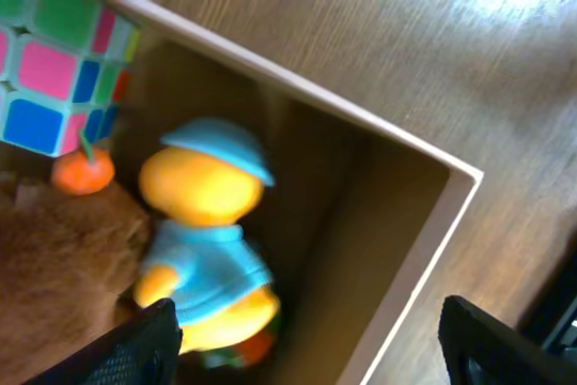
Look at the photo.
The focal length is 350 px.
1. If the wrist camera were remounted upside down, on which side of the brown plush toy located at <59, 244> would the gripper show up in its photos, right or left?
Left.
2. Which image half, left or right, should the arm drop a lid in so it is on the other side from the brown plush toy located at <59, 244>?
Right.
